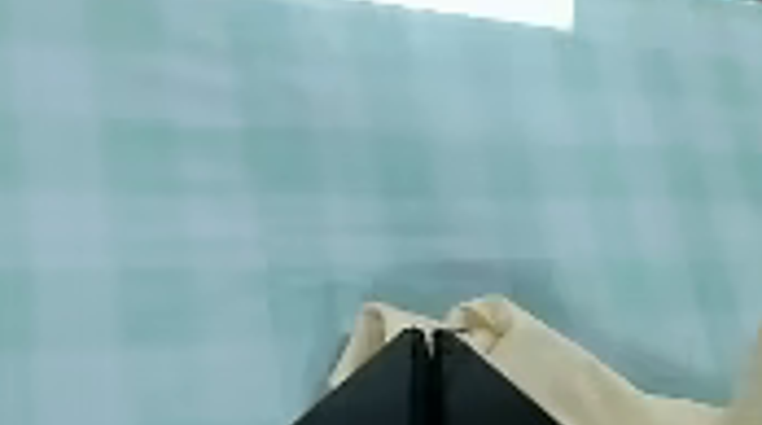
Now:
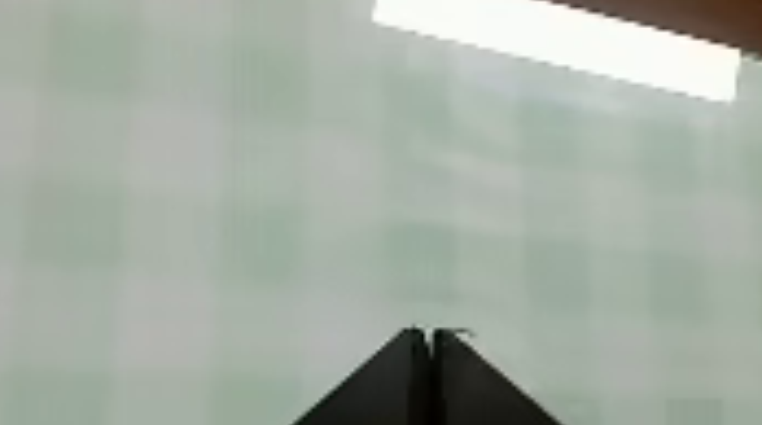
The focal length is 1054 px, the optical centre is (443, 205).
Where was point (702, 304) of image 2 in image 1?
[425, 178]
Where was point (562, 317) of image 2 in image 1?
[285, 198]
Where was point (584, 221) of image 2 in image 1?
[303, 111]
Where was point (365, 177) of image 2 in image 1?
[77, 84]
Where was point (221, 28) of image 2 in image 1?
out of view
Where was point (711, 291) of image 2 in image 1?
[433, 166]
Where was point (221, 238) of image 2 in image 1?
out of view
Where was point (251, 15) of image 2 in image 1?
out of view
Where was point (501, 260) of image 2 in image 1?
[220, 151]
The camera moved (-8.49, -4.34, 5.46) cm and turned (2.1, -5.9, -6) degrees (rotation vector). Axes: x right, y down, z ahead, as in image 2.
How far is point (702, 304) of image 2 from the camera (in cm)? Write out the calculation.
In image 1: (425, 178)
Lens distortion: small
Without the rotation = (425, 178) rotated by (-2.1, 5.9, 6) degrees = (534, 221)
Shift in x = 534 − 702 = -168 px
Pixels from centre = 534 − 443 = 91 px
Depth = (focal length × move right − pixels from centre × move ahead) / shift = (1054 × (-8.49) − 91 × 5.46) / (-168) = (-8948.46 − 496.86) / (-168) = -9445.32 / (-168) = 56.2 cm
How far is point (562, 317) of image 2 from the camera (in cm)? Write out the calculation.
In image 1: (285, 198)
Lens distortion: small
Without the rotation = (285, 198) rotated by (-2.1, 5.9, 6) degrees = (394, 226)
Shift in x = 394 − 562 = -168 px
Pixels from centre = 394 − 443 = -49 px
Depth = (focal length × move right − pixels from centre × move ahead) / shift = (1054 × (-8.49) − (-49) × 5.46) / (-168) = (-8948.46 − (-267.54)) / (-168) = -8680.92 / (-168) = 51.7 cm
